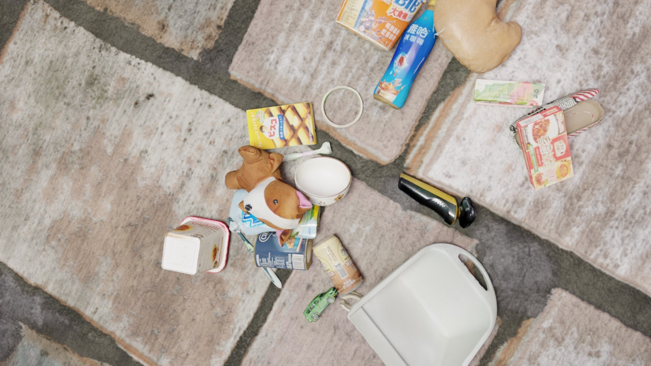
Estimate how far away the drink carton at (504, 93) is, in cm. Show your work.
Opposite edges: (473, 91), (543, 95)
Physical span parallel to the image plane ≈ 13.3 cm
Span in the image = √((543 − 473)² + (95 − 91)²) = 70 px
Focal length ≈ 470 px
Distance = focal length × physical span / span in the image = 470 × 13.3 / 70 = 89.3 cm
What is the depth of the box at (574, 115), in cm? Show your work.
Opposite edges: (513, 138), (599, 104)
Physical span parallel to the image plane ≈ 16.9 cm
Span in the image = √((599 − 513)² + (138 − 104)²) = 92 px
Distance = focal length × physical span / span in the image = 470 × 16.9 / 92 = 86.3 cm
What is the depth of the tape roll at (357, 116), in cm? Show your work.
Opposite edges: (320, 106), (363, 106)
Physical span parallel to the image plane ≈ 8.8 cm
Span in the image = 363 − 320 = 43 px
Distance = focal length × physical span / span in the image = 470 × 8.8 / 43 = 96.2 cm
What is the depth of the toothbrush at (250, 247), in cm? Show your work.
Opposite edges: (227, 218), (281, 288)
Physical span parallel to the image plane ≈ 19.0 cm
Span in the image = √((281 − 227)² + (288 − 218)²) = 88 px
Distance = focal length × physical span / span in the image = 470 × 19.0 / 88 = 101.5 cm
